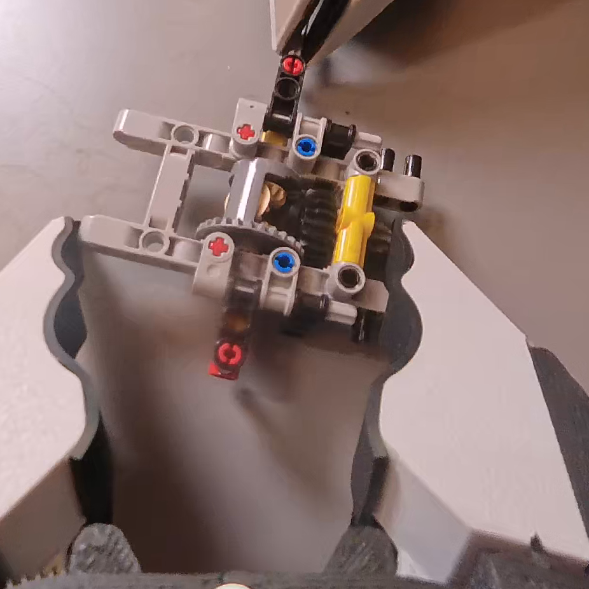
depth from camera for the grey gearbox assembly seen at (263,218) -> Approximately 5.2 in.
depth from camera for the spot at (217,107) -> Approximately 6.2 in.
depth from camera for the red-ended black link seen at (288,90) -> Approximately 5.4 in.
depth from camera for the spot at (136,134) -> Approximately 5.2 in.
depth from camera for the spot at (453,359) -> Approximately 3.6 in.
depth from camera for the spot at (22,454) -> Approximately 2.7 in.
